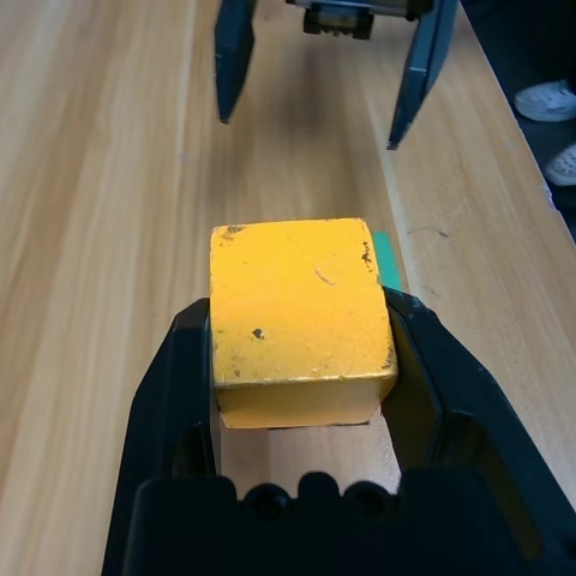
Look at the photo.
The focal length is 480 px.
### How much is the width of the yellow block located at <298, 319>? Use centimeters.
4.0 cm.

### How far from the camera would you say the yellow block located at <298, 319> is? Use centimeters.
10.7 cm.

